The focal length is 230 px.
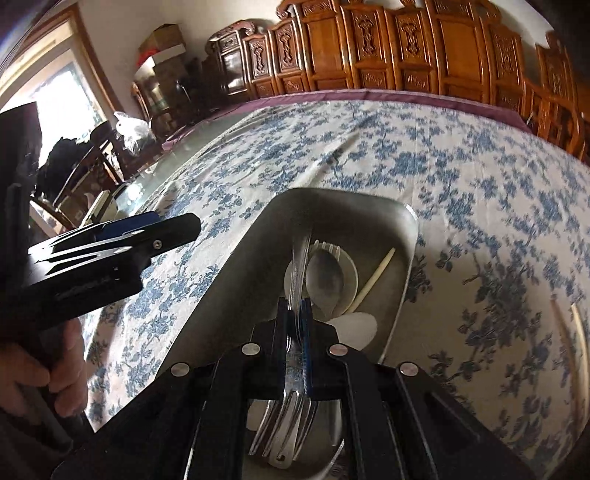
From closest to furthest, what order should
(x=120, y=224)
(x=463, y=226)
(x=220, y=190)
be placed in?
(x=120, y=224) → (x=463, y=226) → (x=220, y=190)

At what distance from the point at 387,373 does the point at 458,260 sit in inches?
5.85

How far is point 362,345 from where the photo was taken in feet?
0.450

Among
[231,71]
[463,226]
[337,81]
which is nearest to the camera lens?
[463,226]

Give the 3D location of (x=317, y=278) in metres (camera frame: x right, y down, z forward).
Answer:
(0.017, 0.020, 0.156)

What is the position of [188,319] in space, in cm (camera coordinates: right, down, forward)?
(-7.0, 4.7, 13.5)

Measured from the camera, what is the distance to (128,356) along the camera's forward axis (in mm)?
188

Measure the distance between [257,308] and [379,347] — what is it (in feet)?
0.343

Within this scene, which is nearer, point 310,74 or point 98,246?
point 98,246

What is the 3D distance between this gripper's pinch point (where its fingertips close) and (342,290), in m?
0.043

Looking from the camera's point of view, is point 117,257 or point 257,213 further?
point 257,213

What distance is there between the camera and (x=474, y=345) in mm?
117

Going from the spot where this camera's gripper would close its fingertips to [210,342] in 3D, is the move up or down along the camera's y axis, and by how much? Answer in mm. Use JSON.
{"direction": "down", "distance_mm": 33}

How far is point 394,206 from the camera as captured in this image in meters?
0.151

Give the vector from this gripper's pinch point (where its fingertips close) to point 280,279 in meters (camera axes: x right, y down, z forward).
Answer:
(-0.013, -0.010, 0.073)

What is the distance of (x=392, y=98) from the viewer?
717 mm

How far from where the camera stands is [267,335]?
9.0 cm

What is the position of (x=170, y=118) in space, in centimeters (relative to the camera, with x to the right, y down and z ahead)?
(-89.3, -94.5, 127.0)

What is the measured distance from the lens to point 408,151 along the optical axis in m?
0.276

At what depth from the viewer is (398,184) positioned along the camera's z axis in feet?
0.783

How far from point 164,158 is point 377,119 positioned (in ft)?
2.076

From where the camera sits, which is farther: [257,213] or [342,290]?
[257,213]

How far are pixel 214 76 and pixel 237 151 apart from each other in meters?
1.490

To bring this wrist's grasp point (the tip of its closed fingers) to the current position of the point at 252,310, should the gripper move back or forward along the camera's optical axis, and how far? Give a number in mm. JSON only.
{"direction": "forward", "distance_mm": 58}

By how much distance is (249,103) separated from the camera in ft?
4.013

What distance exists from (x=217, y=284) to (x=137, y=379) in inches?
6.27

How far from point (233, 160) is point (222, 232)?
0.200 metres
